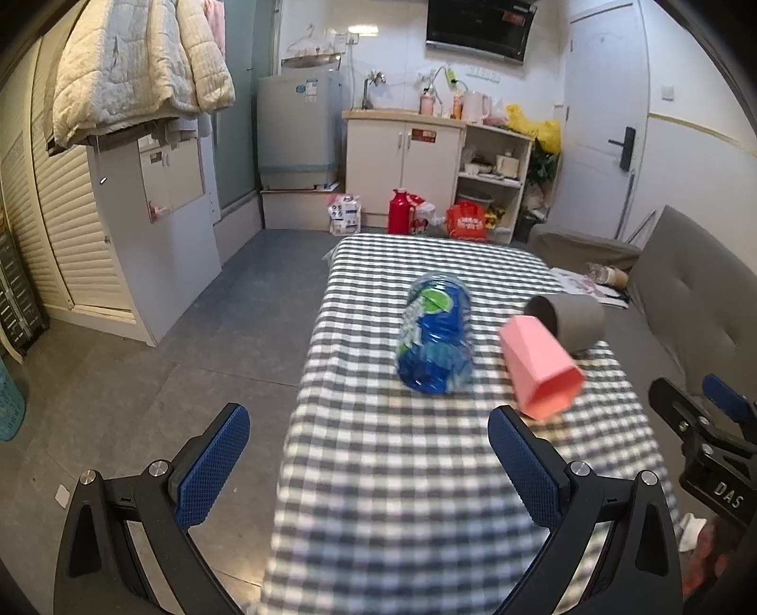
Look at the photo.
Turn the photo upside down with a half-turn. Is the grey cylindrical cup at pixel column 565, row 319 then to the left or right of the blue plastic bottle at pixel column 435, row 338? left
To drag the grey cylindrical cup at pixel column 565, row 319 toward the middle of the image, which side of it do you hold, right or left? left
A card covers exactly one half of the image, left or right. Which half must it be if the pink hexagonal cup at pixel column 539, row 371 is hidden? right
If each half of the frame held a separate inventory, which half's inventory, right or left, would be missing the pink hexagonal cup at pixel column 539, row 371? left
